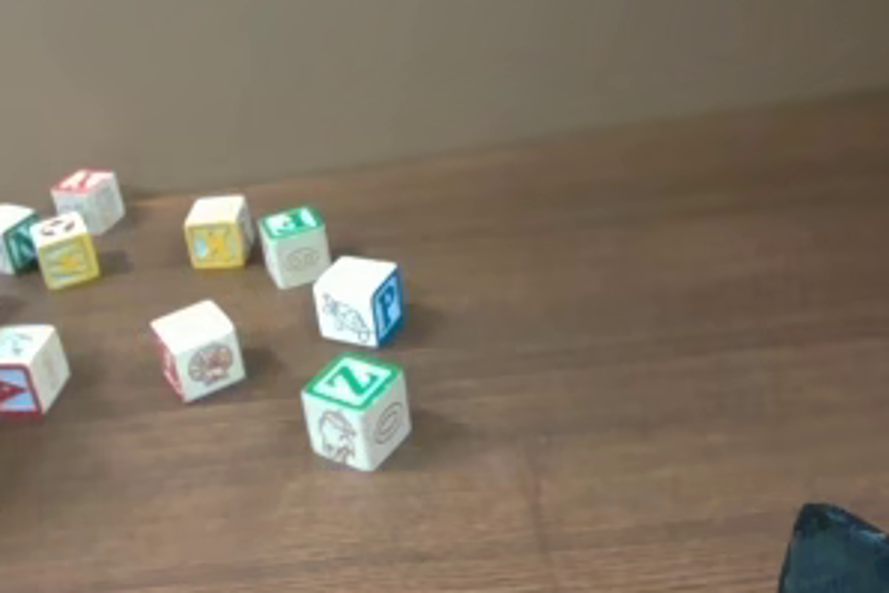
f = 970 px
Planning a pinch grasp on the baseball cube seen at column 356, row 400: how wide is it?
Roughly 4 cm.
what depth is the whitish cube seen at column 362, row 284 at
Roughly 44 cm.
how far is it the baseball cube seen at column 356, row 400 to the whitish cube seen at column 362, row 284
Roughly 8 cm.
